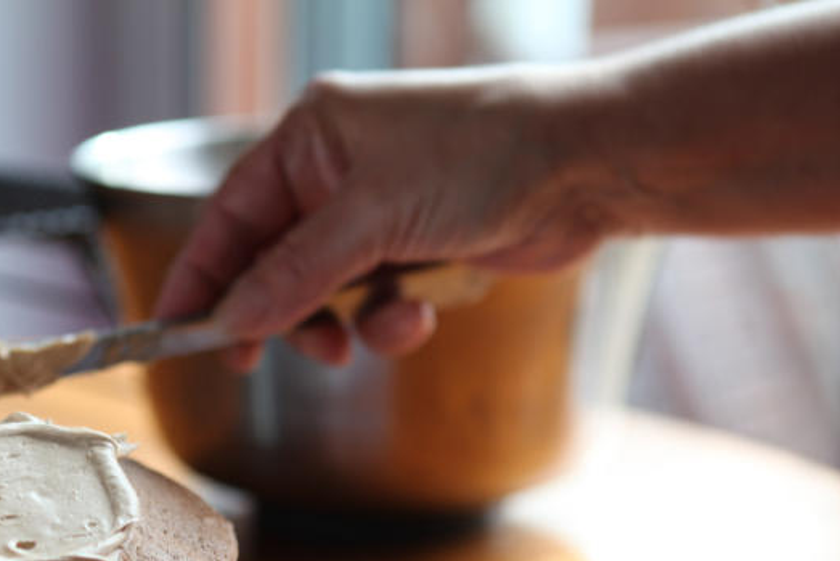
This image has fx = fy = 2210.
How far does the camera sit from the stainless steel pot? In cm, please.
approx. 94 centimetres

Roughly how long would you say the stainless steel pot is? In cm, please.
approx. 24 centimetres

